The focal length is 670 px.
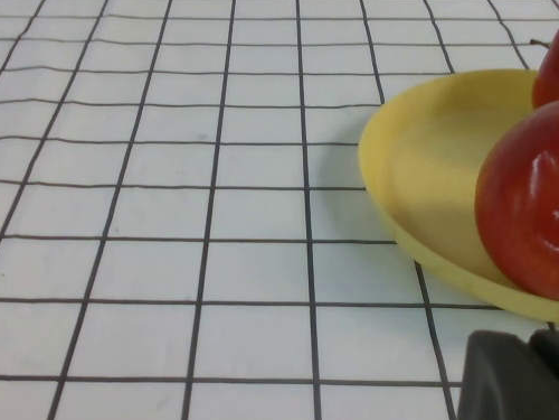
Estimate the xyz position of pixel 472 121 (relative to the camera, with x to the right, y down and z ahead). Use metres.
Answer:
(0.109, -0.050, 0.391)

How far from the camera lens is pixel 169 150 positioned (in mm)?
376

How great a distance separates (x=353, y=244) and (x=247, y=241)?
0.05 meters

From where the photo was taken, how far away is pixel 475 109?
39.6 cm

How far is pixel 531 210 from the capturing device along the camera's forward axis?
0.26m

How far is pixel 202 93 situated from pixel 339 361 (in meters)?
0.22

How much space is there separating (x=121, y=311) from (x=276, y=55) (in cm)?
23.9

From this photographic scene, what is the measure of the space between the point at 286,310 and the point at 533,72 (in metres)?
0.21

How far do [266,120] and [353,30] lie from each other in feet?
0.42

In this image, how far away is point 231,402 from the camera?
24.9 centimetres

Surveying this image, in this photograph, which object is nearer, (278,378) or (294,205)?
(278,378)

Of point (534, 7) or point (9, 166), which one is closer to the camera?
point (9, 166)

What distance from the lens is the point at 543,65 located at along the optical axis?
13.56 inches

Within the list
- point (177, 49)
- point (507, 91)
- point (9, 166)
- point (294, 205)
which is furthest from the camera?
point (177, 49)

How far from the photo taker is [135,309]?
28.5 cm

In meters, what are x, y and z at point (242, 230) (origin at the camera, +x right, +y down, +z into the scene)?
(-0.018, 0.010, 0.324)

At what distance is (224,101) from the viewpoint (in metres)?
0.41

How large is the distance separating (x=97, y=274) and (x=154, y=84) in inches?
6.70

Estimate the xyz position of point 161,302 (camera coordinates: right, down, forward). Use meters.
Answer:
(-0.051, 0.040, 0.288)

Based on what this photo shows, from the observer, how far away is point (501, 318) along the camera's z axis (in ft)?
0.92

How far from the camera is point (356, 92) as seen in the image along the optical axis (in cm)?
42.2

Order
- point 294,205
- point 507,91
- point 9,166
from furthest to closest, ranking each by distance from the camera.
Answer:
point 507,91 → point 9,166 → point 294,205

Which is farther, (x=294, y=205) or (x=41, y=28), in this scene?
(x=41, y=28)
